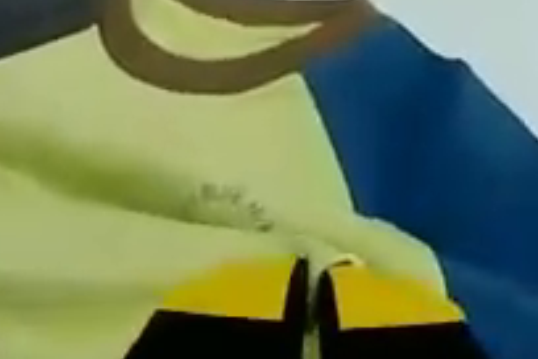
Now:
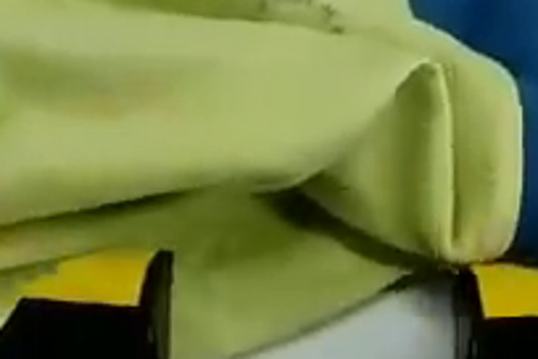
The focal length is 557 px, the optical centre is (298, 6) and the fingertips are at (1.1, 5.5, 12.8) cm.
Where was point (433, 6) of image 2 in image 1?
[361, 170]
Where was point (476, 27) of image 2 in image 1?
[403, 193]
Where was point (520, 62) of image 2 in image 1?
[445, 234]
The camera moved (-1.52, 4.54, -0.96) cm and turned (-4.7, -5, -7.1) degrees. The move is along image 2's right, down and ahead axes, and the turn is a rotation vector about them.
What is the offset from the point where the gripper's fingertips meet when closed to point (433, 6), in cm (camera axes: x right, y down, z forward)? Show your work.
Match in image 1: (361, 170)
Lens distortion: small
With the camera's turn undone = (361, 170) rotated by (4.7, 5, 7.1) degrees = (391, 133)
Parallax in y = 133 - 6 = 127 px
Pixels from centre = 133 - 6 = 127 px
Depth = (focal length * move down - pixels from centre * move ahead) / parallax = (557 * 4.54 - 127 * (-0.96)) / 127 = (2528.78 - (-121.92)) / 127 = 2650.7 / 127 = 20.9 cm
Right of the camera = (x - centre x) * depth / focal length = (433 - 298) * 20.9 / 557 = 5.1 cm
Down from the camera = (y - centre y) * depth / focal length = (6 - 6) * 20.9 / 557 = 0.0 cm
From the fingertips = (right, down, depth) - fingertips = (5.1, 0.0, 20.9) - (1.1, 5.5, 12.8) = (4.0, -5.5, 8.1) cm
Is that point where the fingertips would close? no
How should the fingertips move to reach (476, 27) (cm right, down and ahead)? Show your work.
Match in image 1: (403, 193)
Lens distortion: noticeable, but triangulation still works here
With the camera's turn undone = (403, 193) rotated by (4.7, 5, 7.1) degrees = (430, 161)
Parallax in y = 161 - 27 = 134 px
Pixels from centre = 161 - 6 = 155 px
Depth = (focal length * move down - pixels from centre * move ahead) / parallax = (557 * 4.54 - 155 * (-0.96)) / 134 = (2528.78 - (-148.8)) / 134 = 2677.58 / 134 = 20.0 cm
Right of the camera: about 6.6 cm
Down from the camera: about 0.8 cm
From the fingertips = (right, down, depth) - fingertips = (6.6, 0.8, 20.0) - (1.1, 5.5, 12.8) = (5.5, -4.7, 7.2) cm
Is that point where the fingertips would close? no
